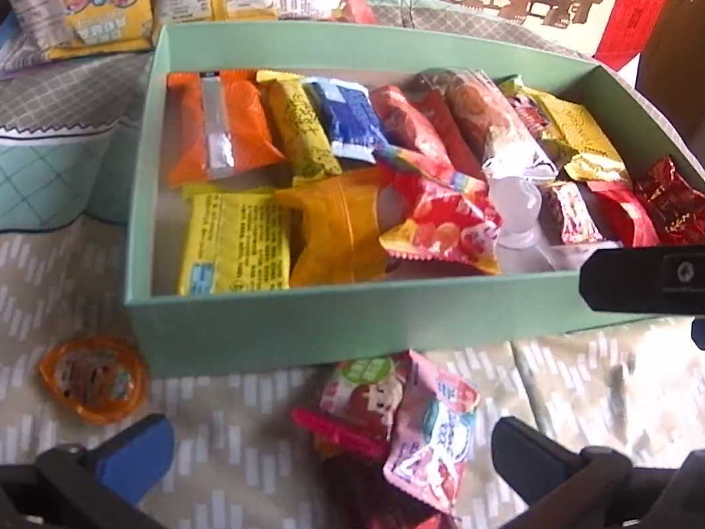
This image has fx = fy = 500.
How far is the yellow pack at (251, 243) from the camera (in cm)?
23.8
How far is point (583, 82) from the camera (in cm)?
39.4
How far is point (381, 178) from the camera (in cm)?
24.9
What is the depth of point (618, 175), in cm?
33.3
